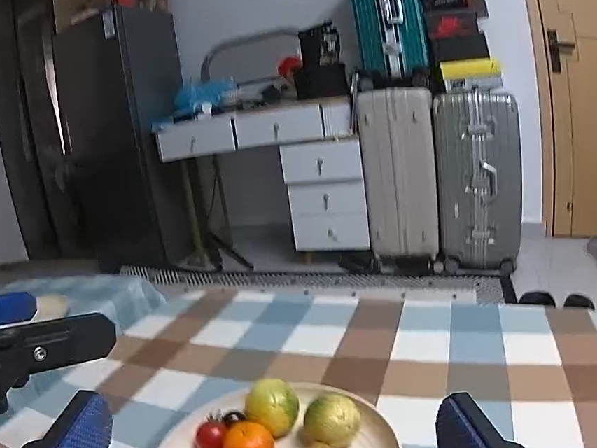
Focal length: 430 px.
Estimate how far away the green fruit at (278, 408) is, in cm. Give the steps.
Actual size: about 4.8 cm
Endpoints: (250, 390), (296, 420)
Apparent size = sqrt((296 - 250)^2 + (420 - 390)^2) = 55 px
Distance = focal length * actual size / apparent size = 430 * 4.8 / 55 = 37.5 cm
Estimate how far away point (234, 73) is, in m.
2.159
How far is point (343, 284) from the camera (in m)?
1.794
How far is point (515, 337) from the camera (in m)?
0.452
